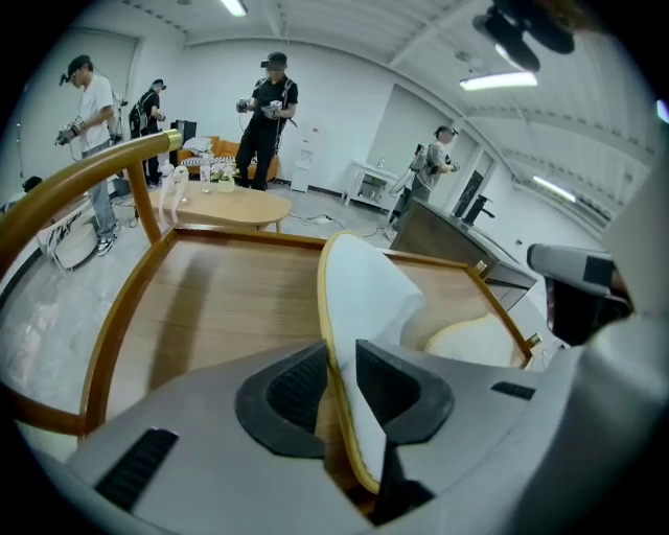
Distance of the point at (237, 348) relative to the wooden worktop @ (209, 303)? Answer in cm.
As the crow flies, the wooden worktop @ (209, 303) to the point at (237, 348) is 6 centimetres.
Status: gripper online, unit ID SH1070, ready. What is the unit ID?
The unit ID is SH1070.
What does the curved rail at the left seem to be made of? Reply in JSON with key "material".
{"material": "wood"}
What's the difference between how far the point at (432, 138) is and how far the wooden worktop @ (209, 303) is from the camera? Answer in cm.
The difference in camera distance, the point at (432, 138) minus the wooden worktop @ (209, 303), is 231 centimetres.
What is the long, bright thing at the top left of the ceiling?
It is a ceiling light that is switched on.
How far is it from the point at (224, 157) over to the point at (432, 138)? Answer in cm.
The distance separating the point at (224, 157) and the point at (432, 138) is roughly 395 centimetres.
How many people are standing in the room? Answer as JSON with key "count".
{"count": 4}
